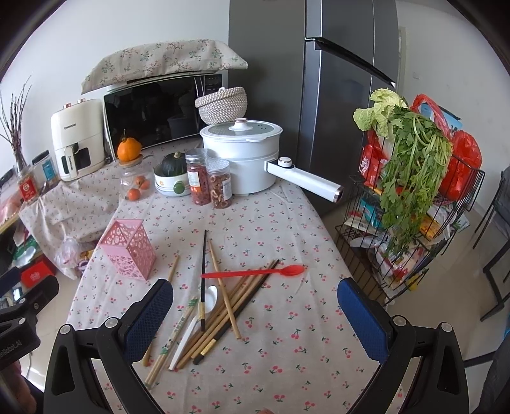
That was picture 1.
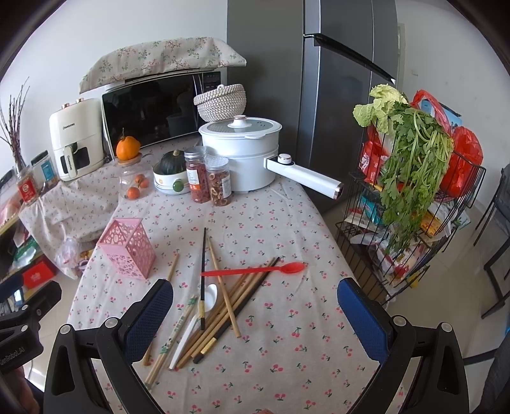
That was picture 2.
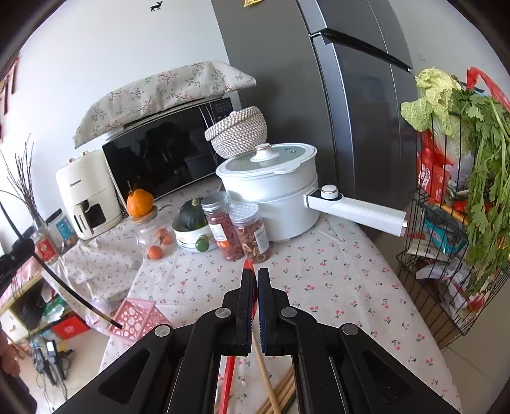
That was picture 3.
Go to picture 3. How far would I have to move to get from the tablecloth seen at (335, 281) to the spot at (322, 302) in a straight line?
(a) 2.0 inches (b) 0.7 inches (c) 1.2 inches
(a) 2.0 inches
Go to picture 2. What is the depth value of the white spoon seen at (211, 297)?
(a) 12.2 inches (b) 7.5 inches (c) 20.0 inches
(a) 12.2 inches
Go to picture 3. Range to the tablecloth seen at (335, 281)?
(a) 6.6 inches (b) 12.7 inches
(b) 12.7 inches
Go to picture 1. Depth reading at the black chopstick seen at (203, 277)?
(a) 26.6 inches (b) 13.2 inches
(b) 13.2 inches
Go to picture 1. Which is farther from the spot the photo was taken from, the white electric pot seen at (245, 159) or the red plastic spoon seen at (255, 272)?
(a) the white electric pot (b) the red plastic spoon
(a) the white electric pot
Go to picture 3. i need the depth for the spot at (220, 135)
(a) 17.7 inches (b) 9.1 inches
(a) 17.7 inches
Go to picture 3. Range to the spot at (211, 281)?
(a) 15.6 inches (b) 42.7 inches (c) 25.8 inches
(a) 15.6 inches
